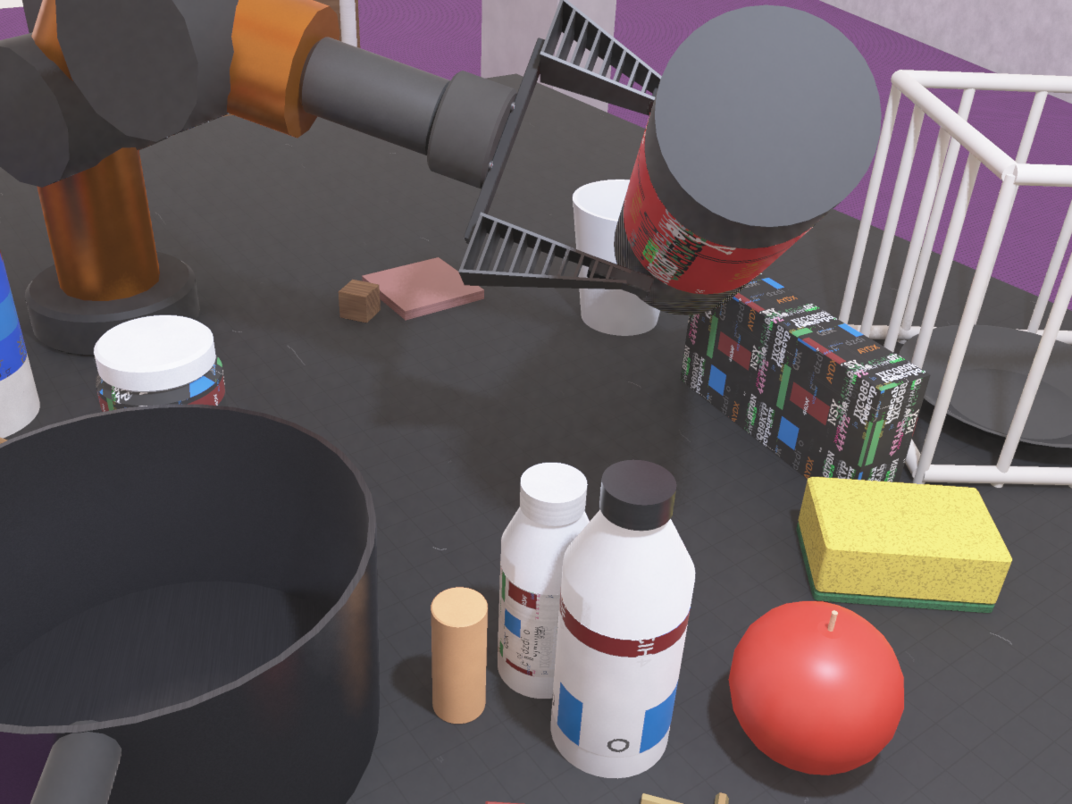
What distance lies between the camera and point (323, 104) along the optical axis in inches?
21.49

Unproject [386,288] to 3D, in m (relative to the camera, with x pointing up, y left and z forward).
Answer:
(0.094, 0.125, 0.854)

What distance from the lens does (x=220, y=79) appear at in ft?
1.73

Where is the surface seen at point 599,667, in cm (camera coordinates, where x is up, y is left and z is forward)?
(-11.2, -2.7, 43.0)

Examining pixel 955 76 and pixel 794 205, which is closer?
pixel 794 205

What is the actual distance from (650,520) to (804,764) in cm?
14.0

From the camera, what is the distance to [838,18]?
190.42 inches

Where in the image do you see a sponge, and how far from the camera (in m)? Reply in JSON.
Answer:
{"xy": [900, 545], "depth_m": 0.551}

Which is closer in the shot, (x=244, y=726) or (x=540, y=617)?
(x=244, y=726)

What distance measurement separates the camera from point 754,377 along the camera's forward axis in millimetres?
688

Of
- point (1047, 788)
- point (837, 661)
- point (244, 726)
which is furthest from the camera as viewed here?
point (1047, 788)

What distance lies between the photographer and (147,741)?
0.35 meters

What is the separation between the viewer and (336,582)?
51.9cm

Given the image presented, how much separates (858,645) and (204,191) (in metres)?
0.83

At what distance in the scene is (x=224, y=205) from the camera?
1011mm

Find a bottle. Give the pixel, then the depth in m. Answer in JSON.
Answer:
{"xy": [537, 574], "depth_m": 0.460}

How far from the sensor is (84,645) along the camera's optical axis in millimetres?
514

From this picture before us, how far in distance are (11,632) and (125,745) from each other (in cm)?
19.6

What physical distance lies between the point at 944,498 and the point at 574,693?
26.9 cm
